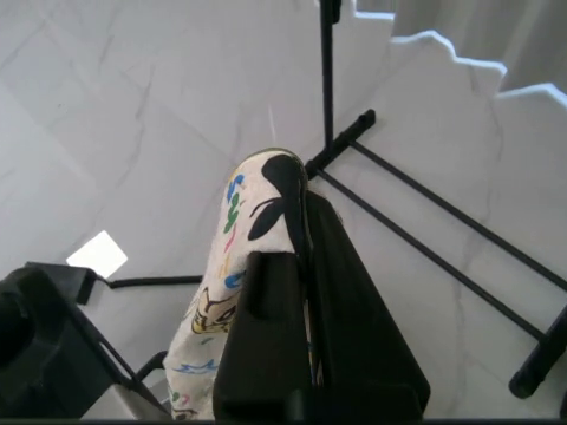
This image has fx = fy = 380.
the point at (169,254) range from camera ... 1048 mm
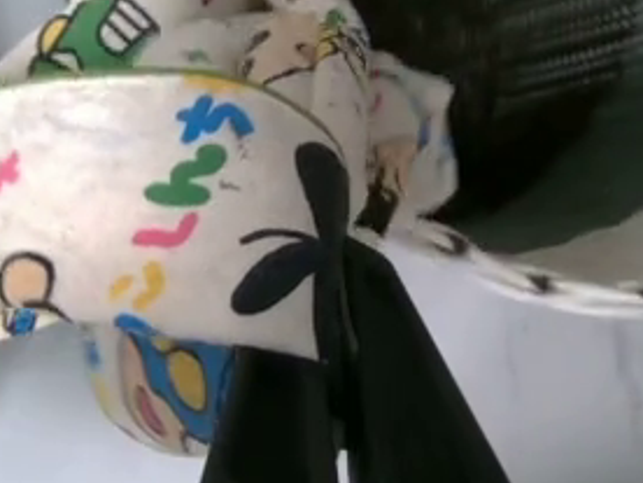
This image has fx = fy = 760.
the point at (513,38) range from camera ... 692 mm
